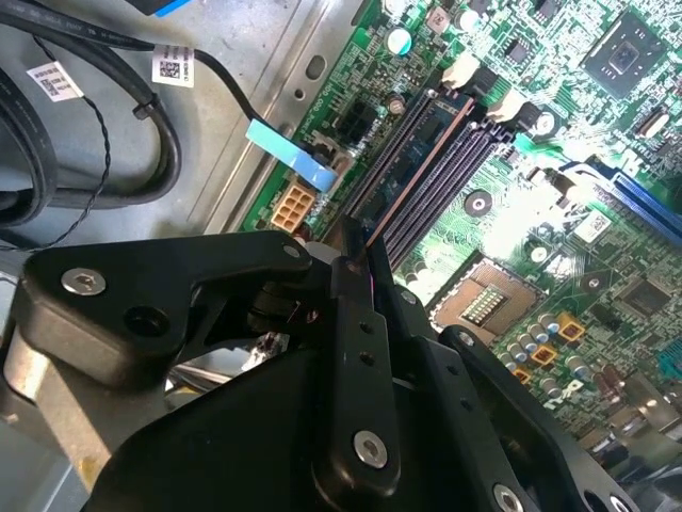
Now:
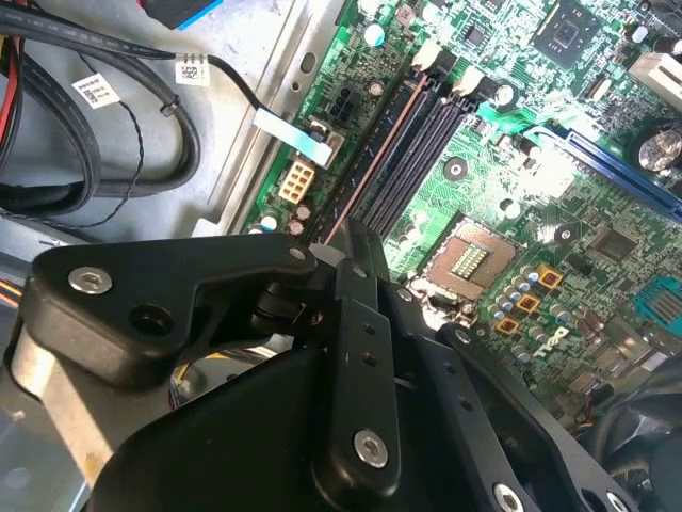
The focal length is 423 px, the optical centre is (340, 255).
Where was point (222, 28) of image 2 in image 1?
[215, 17]
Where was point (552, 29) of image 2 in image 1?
[608, 51]
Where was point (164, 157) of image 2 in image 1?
[138, 165]
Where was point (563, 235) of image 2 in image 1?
[590, 283]
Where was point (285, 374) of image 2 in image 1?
on the gripper
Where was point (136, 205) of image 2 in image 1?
[102, 218]
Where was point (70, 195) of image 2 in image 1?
[17, 205]
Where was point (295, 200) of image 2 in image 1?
[290, 228]
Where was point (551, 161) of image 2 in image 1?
[588, 202]
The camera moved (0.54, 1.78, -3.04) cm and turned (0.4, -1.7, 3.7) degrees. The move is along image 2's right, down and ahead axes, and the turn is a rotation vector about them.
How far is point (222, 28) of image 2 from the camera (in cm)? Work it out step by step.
Match in image 1: (215, 17)
Lens distortion: small
Corrected for the turn = (215, 17) rotated by (-0.4, 1.7, -3.7) degrees = (214, 31)
Disparity in x = 214 - 222 = -8 px, too small to triangulate
Depth by eye ≈ 18.7 cm
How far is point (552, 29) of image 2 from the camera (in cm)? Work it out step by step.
Match in image 1: (608, 51)
Lens distortion: small
Corrected for the turn = (608, 51) rotated by (-0.4, 1.7, -3.7) degrees = (611, 33)
Disparity in x = 611 - 552 = 59 px
Pixels from centre = 611 - 340 = 271 px
Depth = (focal length * move right - pixels from centre * move ahead) / disparity = (423 * 0.54 - 271 * (-3.04)) / 59 = (228.42 - (-823.84)) / 59 = 1052.26 / 59 = 17.8 cm
